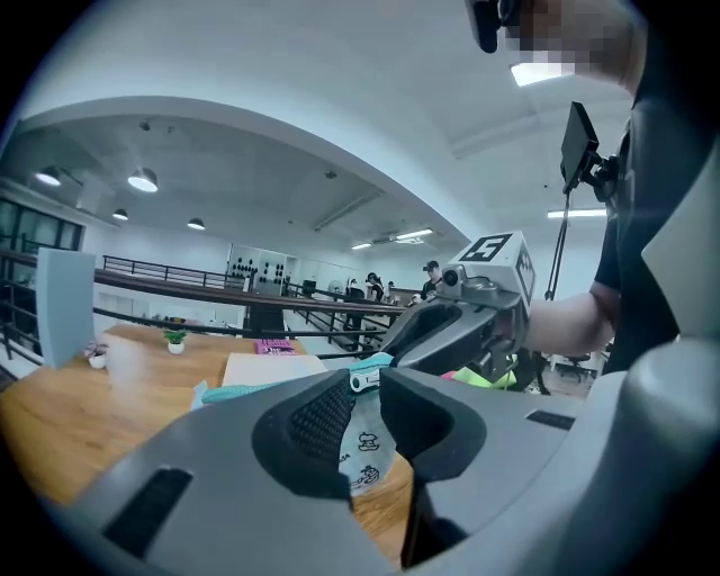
> So how far away from us is the surface at x=480, y=173 in this picture (cm)?
Approximately 235 cm.
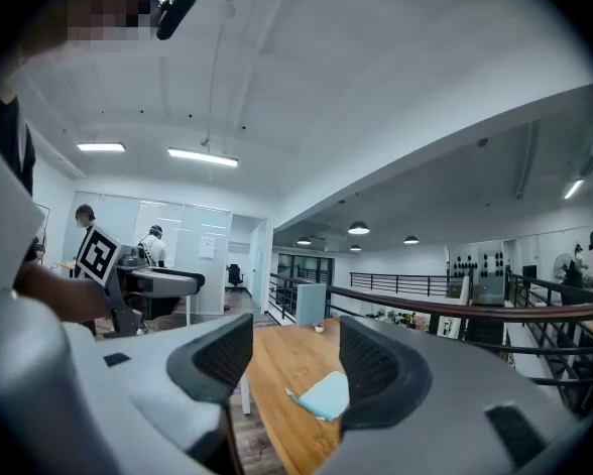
> So how far away from us is the surface at x=283, y=192 in this picture (cm)?
Approximately 360 cm.
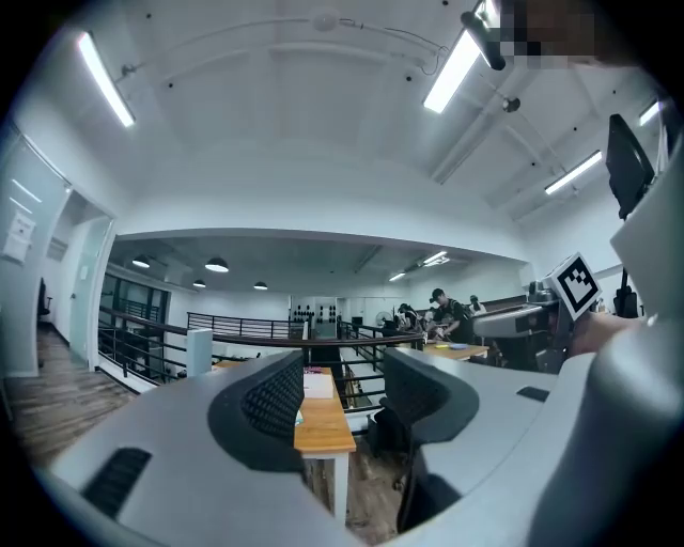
> So how far away from us is the surface at x=477, y=278 in this picture (cm)?
Approximately 425 cm.
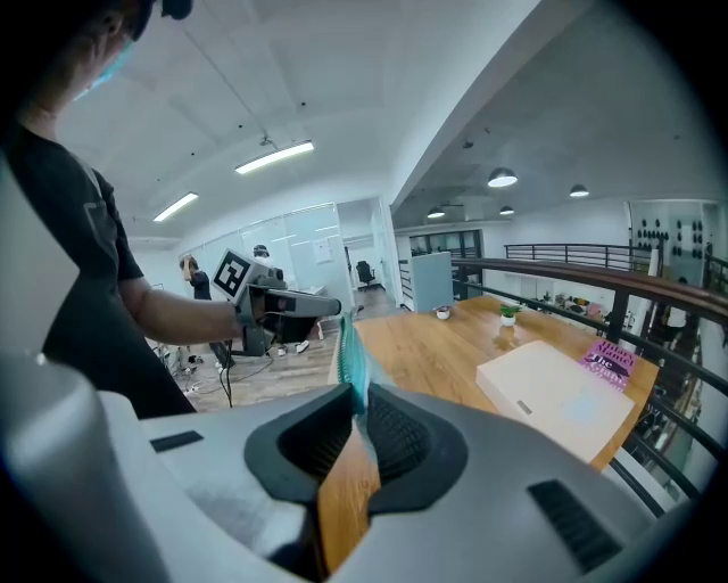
> So how far away from us is the surface at x=425, y=193 in this picture (cm)?
Approximately 493 cm.
